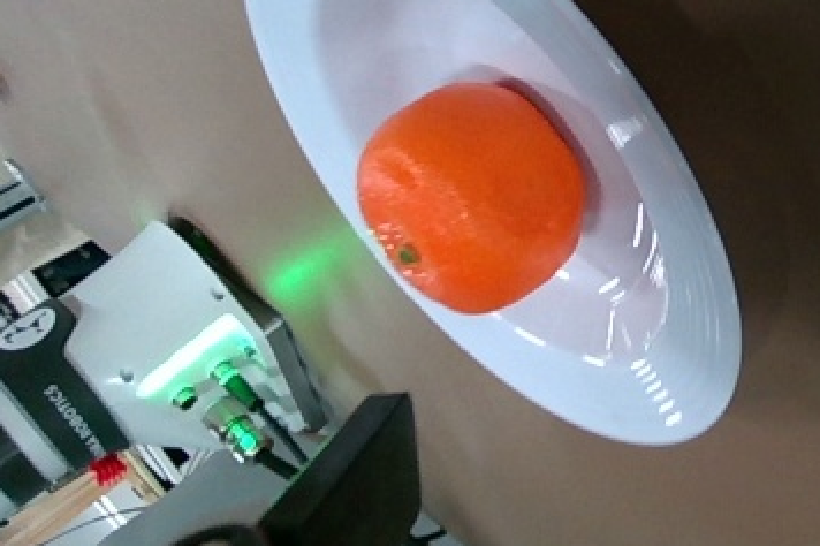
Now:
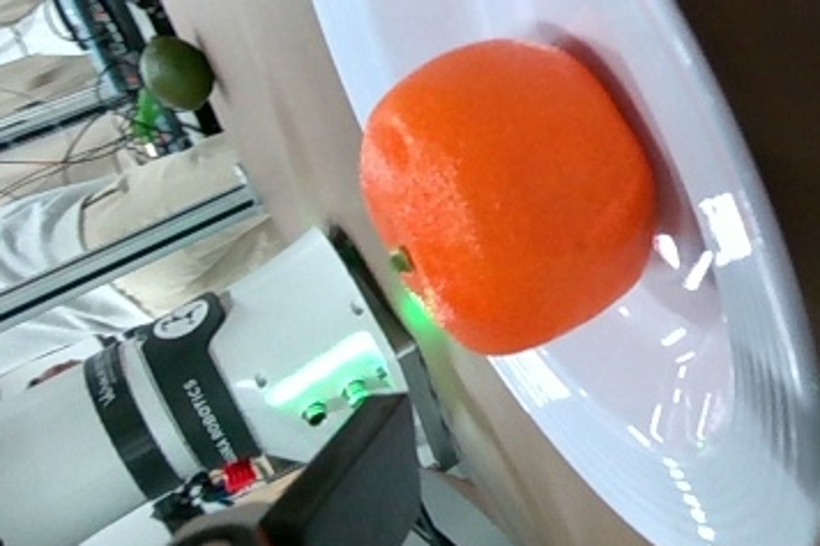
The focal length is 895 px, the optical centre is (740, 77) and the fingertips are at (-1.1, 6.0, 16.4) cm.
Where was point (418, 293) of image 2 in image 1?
[416, 277]
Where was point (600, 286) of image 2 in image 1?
[555, 258]
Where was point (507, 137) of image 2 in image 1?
[488, 159]
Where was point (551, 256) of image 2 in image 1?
[525, 241]
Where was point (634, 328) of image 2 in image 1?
[574, 284]
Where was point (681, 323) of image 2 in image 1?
[612, 275]
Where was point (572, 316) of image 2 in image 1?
[535, 281]
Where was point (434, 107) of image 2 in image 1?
[431, 143]
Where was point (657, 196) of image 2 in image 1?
[585, 187]
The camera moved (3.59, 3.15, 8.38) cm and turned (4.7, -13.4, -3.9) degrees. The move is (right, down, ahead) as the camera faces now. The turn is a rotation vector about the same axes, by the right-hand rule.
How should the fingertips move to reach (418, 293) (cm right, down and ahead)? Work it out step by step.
In image 1: (416, 277)
Lens distortion: small
Without the rotation = (416, 277) rotated by (-4.7, 13.4, 3.9) degrees = (619, 327)
Parallax in x = 619 − 418 = 201 px
Pixels from centre = 619 − 740 = -121 px
Depth = (focal length × move right − pixels from centre × move ahead) ÷ parallax = (895 × 3.59 − (-121) × 8.38) ÷ 201 = (3213.05 − (-1013.98)) ÷ 201 = 4227.03 ÷ 201 = 21.0 cm
Right of the camera = (x − centre x) × depth ÷ focal length = (418 − 740) × 21.0 ÷ 895 = -7.6 cm
Down from the camera = (y − centre y) × depth ÷ focal length = (293 − 77) × 21.0 ÷ 895 = 5.1 cm
From the fingertips = (right, down, depth) − fingertips = (-7.6, 5.1, 21.0) − (-1.1, 6.0, 16.4) = (-6.5, -0.9, 4.6) cm
Between the fingers? no
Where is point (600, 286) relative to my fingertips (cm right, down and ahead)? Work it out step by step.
In image 1: (555, 258)
Lens distortion: small
Without the rotation = (555, 258) rotated by (-4.7, 13.4, 3.9) degrees = (751, 325)
Parallax in x = 751 − 600 = 151 px
Pixels from centre = 751 − 740 = 11 px
Depth = (focal length × move right − pixels from centre × move ahead) ÷ parallax = (895 × 3.59 − 11 × 8.38) ÷ 151 = (3213.05 − 92.18) ÷ 151 = 3120.87 ÷ 151 = 20.7 cm
Right of the camera = (x − centre x) × depth ÷ focal length = (600 − 740) × 20.7 ÷ 895 = -3.2 cm
Down from the camera = (y − centre y) × depth ÷ focal length = (286 − 77) × 20.7 ÷ 895 = 4.8 cm
From the fingertips = (right, down, depth) − fingertips = (-3.2, 4.8, 20.7) − (-1.1, 6.0, 16.4) = (-2.1, -1.2, 4.3) cm
Between the fingers? no
